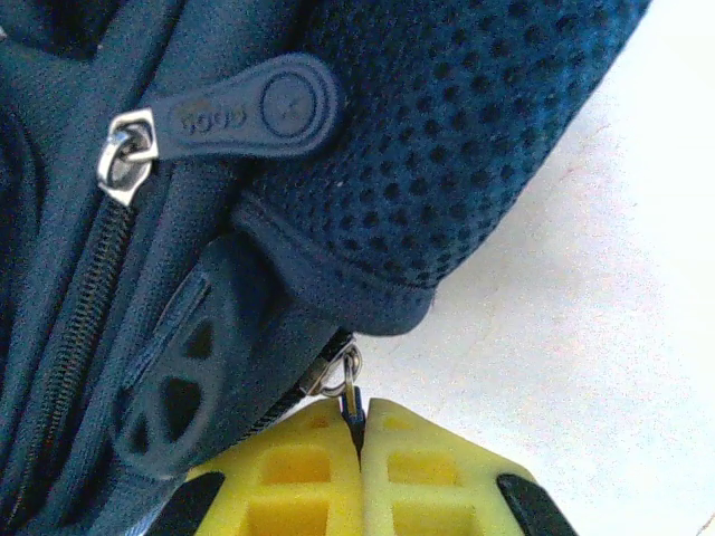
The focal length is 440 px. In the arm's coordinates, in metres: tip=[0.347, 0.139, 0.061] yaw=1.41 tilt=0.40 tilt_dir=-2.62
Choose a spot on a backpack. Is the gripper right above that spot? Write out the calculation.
Backpack: pixel (244, 183)
Where the gripper would land: (398, 354)
Error right in the picture ≈ -0.012 m
Error up in the picture ≈ 0.050 m
Picture right, in the arm's axes = (cos(yaw), sin(yaw)) = (cos(1.41), sin(1.41)) = (0.160, 0.987)
Picture up, in the arm's axes = (-sin(yaw), cos(yaw)) = (-0.987, 0.160)
Move = error right × picture right + error up × picture up = -0.012 × (0.160, 0.987) + 0.050 × (-0.987, 0.160) = (-0.051, -0.004) m
Target = tip + move = (0.347, 0.139) + (-0.051, -0.004) = (0.296, 0.135) m
Distance to move = √((-0.051)² + (-0.004)²) = 0.051 m
Lined up (within 0.02 m)? 0.051 ≥ 0.02, so no
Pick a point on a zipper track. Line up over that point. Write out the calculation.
Zipper track: pixel (48, 451)
Where the gripper would land: (398, 354)
Error right in the picture ≈ -0.056 m
Error up in the picture ≈ -0.001 m
Picture right, in the arm's axes = (cos(yaw), sin(yaw)) = (cos(1.41), sin(1.41)) = (0.160, 0.987)
Picture up, in the arm's axes = (-sin(yaw), cos(yaw)) = (-0.987, 0.160)
Move = error right × picture right + error up × picture up = -0.056 × (0.160, 0.987) + (-0.001) × (-0.987, 0.160) = (-0.008, -0.055) m
Target = tip + move = (0.347, 0.139) + (-0.008, -0.055) = (0.339, 0.084) m
Distance to move = √((-0.008)² + (-0.055)²) = 0.056 m
Lined up already (within 0.02 m)? 0.056 ≥ 0.02, so no
